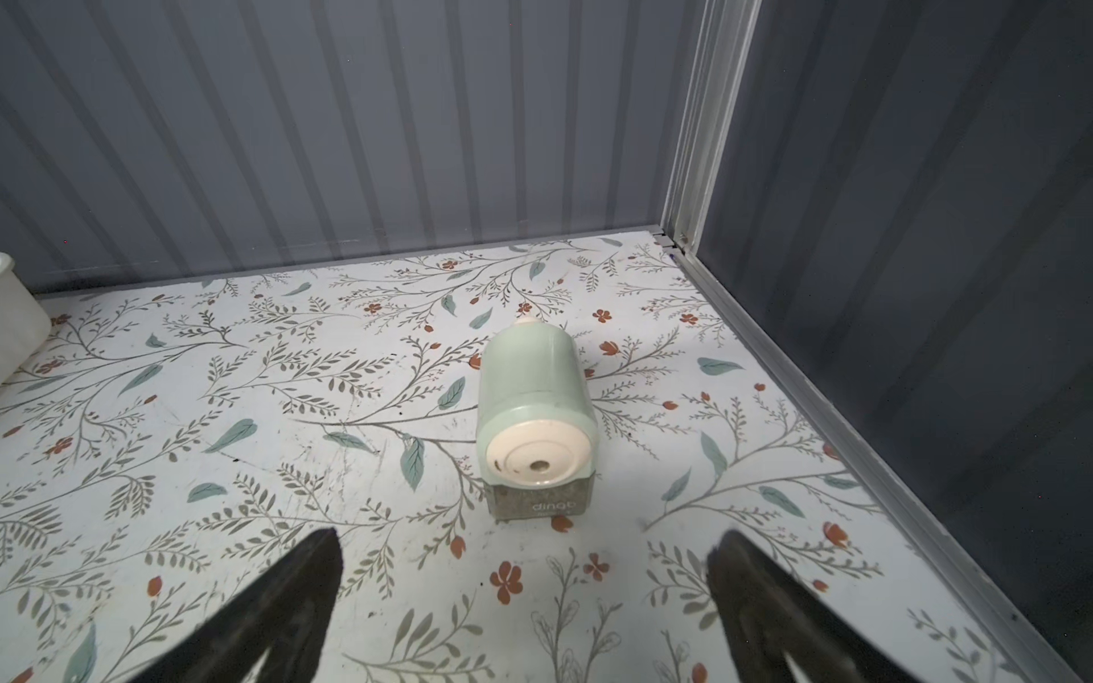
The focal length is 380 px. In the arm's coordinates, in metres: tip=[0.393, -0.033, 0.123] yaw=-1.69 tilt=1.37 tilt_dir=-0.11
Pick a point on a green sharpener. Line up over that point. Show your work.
Green sharpener: at (535, 390)
Spot straight below the gripper: (527, 680)
Error right in the image ≈ 0.004 m
Error up in the image ≈ 0.072 m
Image right, in the arm's axes = (cos(yaw), sin(yaw)) = (cos(-1.69), sin(-1.69)) = (-0.119, -0.993)
Image up, in the arm's axes = (-sin(yaw), cos(yaw)) = (0.993, -0.119)
Move = error right × image right + error up × image up = 0.004 × (-0.119, -0.993) + 0.072 × (0.993, -0.119) = (0.071, -0.013) m
Goal = tip + move = (0.393, -0.033) + (0.071, -0.013) = (0.464, -0.046) m
Length of the move = √(0.071² + (-0.013)²) = 0.072 m
Lined up before moving (within 0.02 m)? 0.072 ≥ 0.02, so no
